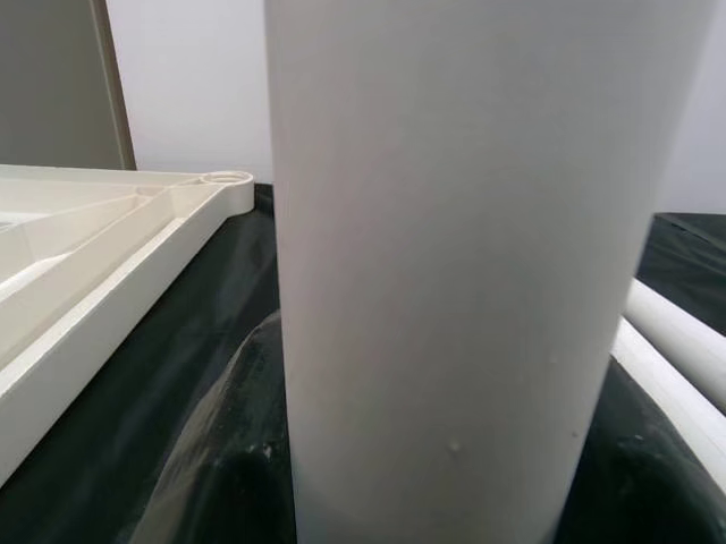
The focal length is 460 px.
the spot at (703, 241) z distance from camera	17.8 in.
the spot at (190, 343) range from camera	10.0 in.
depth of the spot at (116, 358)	9.4 in.
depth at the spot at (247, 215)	19.1 in.
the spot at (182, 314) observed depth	11.2 in.
